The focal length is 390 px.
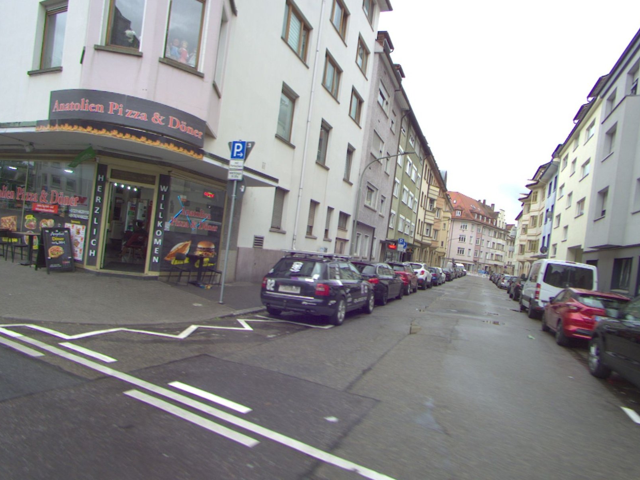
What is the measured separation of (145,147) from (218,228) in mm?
3828

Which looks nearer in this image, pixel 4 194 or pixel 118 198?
pixel 4 194

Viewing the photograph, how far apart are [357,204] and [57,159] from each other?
52.9ft

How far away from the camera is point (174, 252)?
1036 centimetres

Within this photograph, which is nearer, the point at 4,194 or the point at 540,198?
the point at 4,194

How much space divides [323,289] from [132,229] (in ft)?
32.4

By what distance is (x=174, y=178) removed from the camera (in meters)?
10.3

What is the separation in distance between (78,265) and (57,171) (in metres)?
5.06

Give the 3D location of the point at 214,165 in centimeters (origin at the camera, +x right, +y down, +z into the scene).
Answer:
(-256, -172, 958)

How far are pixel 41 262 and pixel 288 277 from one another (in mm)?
6092

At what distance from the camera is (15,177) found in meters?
13.7

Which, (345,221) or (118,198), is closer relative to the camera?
(118,198)

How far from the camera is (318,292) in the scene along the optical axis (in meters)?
8.22

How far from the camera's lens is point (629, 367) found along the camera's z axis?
5.76 meters

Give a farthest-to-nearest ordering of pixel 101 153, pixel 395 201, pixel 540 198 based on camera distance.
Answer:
pixel 540 198, pixel 395 201, pixel 101 153

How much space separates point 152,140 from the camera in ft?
26.6

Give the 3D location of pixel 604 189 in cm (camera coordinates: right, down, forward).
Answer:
(1548, -267, 2154)

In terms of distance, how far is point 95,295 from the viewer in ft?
25.6

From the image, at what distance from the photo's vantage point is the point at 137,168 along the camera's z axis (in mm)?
9796

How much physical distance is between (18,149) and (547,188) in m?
52.2

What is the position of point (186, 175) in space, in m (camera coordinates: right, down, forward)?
(-3.54, -1.64, 10.48)

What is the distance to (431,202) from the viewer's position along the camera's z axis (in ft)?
171

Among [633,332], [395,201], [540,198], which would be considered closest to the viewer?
[633,332]
